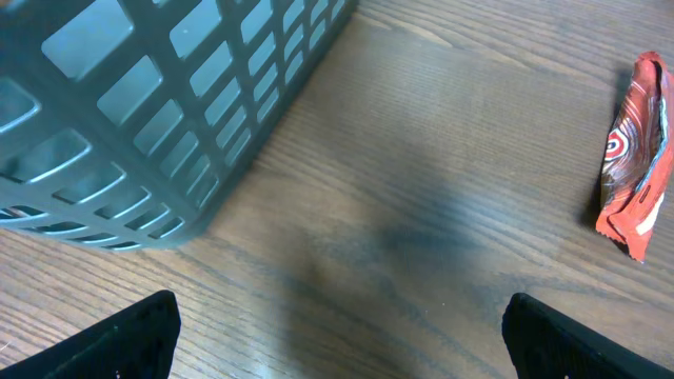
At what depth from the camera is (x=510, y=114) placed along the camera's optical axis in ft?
0.922

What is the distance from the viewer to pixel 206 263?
0.736ft

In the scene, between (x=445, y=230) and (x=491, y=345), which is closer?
(x=491, y=345)

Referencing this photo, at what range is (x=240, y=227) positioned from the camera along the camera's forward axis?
23.5cm

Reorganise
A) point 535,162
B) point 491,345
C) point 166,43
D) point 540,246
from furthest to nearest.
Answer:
point 535,162, point 540,246, point 491,345, point 166,43

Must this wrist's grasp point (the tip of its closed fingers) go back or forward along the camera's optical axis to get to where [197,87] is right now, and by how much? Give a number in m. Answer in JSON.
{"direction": "forward", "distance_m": 0.055}

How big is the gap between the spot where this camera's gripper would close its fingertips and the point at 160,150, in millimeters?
97

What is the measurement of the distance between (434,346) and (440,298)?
0.097ft

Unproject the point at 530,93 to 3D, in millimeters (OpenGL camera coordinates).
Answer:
(164, 83, -291)

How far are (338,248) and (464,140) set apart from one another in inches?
5.23

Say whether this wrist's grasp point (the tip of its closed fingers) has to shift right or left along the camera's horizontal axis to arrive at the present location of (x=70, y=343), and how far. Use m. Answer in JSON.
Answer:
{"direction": "left", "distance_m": 0.052}

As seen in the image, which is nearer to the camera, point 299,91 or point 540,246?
point 540,246

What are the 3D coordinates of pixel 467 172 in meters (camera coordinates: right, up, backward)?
(0.097, 0.014, -0.258)

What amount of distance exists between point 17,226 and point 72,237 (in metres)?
0.025

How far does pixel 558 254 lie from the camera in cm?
23.4

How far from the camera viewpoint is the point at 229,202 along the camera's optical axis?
0.242m

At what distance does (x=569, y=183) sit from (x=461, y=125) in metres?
0.091

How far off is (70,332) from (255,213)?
0.429ft

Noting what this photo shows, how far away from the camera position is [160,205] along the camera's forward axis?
169 mm

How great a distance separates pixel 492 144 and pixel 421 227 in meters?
0.093

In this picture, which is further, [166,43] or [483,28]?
[483,28]

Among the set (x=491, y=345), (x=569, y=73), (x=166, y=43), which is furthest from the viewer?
(x=569, y=73)

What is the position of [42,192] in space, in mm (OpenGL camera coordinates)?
(-94, -1, -108)

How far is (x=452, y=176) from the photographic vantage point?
0.840ft

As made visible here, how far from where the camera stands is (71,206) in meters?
0.122

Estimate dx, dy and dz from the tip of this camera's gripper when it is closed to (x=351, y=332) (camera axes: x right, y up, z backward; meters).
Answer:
(0.009, -0.054, -0.115)

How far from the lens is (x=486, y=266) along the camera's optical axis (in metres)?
0.229
